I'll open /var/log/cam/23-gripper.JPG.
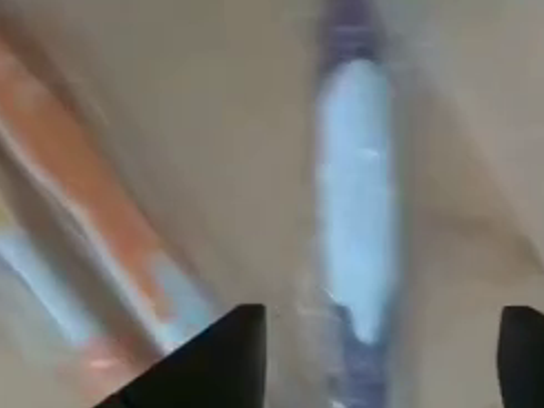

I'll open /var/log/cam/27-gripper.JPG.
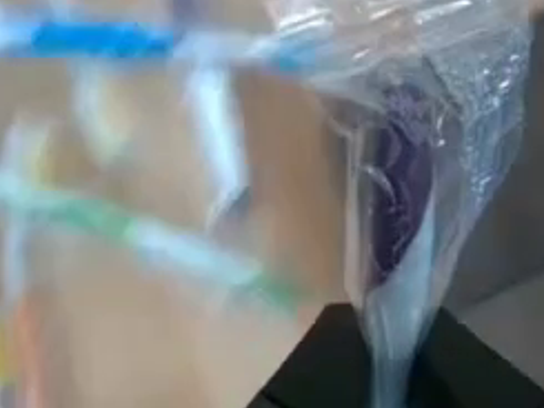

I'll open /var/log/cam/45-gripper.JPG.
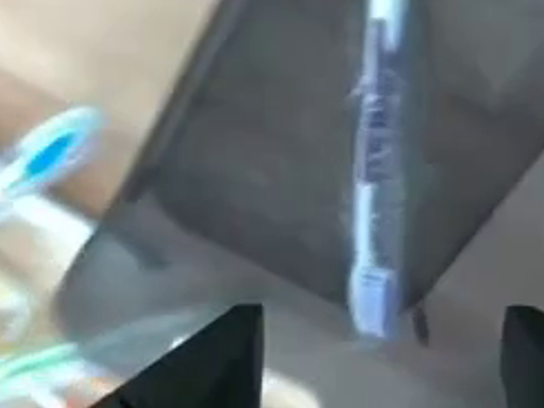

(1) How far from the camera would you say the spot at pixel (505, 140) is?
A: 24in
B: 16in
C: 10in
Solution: C
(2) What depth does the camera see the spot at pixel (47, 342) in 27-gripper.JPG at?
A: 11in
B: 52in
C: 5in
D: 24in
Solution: A
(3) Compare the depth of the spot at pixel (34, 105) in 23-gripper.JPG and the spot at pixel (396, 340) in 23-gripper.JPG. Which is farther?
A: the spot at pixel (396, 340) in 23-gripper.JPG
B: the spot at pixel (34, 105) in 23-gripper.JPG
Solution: A
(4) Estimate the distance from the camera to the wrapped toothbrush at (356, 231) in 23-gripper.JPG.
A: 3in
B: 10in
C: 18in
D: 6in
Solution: D
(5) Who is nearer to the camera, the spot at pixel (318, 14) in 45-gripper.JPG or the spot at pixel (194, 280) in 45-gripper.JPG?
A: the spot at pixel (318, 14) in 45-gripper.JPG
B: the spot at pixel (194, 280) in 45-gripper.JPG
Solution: A
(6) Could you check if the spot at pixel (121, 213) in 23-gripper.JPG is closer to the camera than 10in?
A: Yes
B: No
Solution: A
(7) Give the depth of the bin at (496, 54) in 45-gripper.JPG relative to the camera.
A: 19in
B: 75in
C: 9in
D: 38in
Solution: C
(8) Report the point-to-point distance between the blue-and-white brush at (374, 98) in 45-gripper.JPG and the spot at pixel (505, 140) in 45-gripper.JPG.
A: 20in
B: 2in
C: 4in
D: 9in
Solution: B
